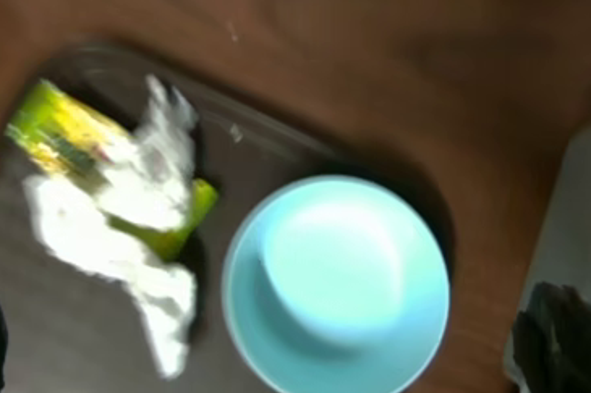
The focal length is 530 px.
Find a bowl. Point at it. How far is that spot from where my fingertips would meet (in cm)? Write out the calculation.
Where the fingertips would meet: at (251, 332), depth ≈ 9.5 cm
Bowl: at (334, 278), depth ≈ 32.2 cm
Forward = object depth − fingertip depth = 32.2 − 9.5 = 22.7 cm
Right of the fingertips ≈ 5.0 cm
Down from the fingertips ≈ 5.0 cm
Distance = √(forward² + right² + down²) = √(22.7² + 5.0² + 5.0²) = 23.8 cm
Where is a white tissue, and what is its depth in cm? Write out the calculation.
Location: (101, 249)
Opposite edges: (40, 175), (186, 335)
Size in the image = √((186 − 40)² + (335 − 175)²) = 217 px
True size ≈ 12.5 cm
Distance from the camera = focal length × true size ÷ size in the image = 530 × 12.5 ÷ 217 = 30.5 cm
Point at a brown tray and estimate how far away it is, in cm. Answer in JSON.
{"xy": [83, 384], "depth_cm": 31.6}
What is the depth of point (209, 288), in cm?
32.8
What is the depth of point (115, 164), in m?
0.31
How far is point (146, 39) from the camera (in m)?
0.36
